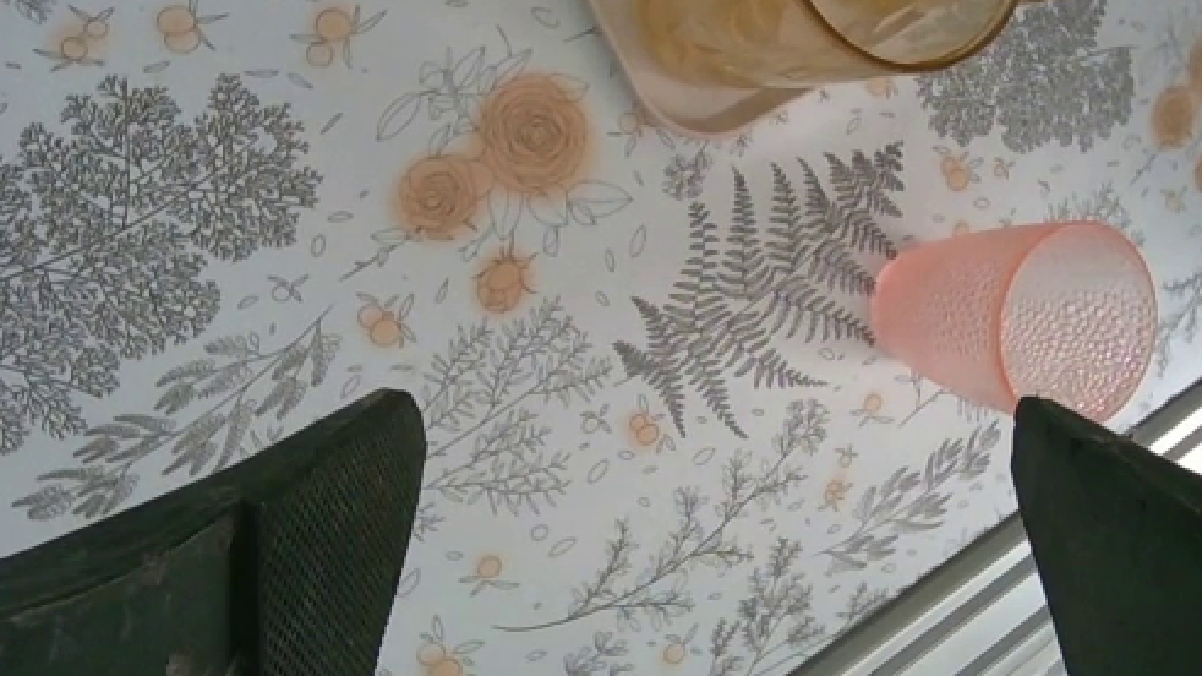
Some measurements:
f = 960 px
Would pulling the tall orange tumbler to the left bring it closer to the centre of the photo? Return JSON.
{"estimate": "yes"}
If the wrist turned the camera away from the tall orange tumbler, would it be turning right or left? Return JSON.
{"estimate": "left"}
